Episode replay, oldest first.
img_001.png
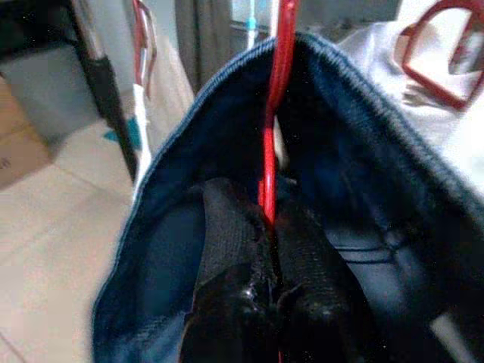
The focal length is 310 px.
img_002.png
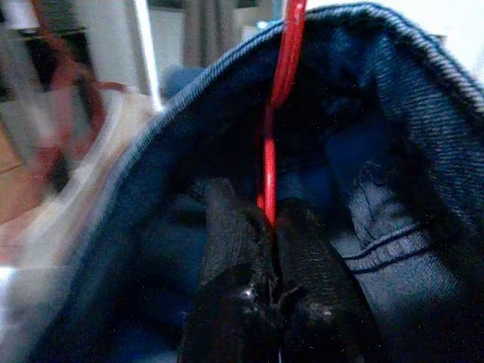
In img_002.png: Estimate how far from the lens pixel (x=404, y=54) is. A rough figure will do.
6 cm.
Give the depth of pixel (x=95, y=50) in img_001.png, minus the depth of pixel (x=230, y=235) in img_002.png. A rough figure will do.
35 cm.
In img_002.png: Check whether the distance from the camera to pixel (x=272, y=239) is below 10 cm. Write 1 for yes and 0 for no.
1
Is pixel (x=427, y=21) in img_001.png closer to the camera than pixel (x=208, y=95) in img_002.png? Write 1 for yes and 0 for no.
0
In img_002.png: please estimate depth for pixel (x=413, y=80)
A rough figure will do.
7 cm.
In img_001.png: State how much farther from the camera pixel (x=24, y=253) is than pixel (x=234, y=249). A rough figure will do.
89 cm.
